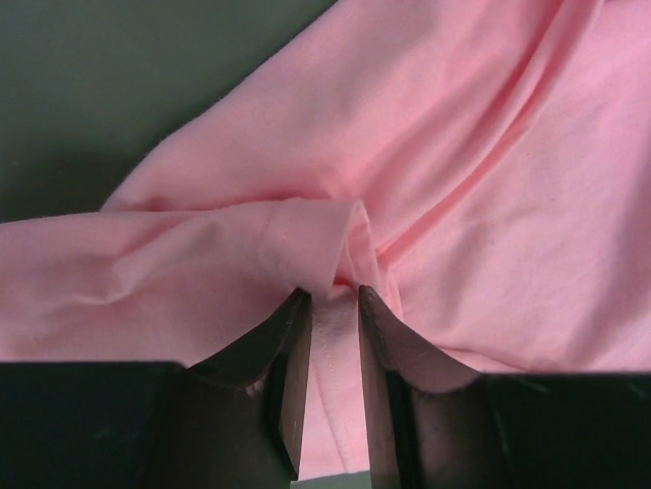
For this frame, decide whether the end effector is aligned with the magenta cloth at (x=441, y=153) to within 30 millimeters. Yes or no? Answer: no
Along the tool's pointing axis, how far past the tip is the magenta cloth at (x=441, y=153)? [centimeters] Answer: 4.5
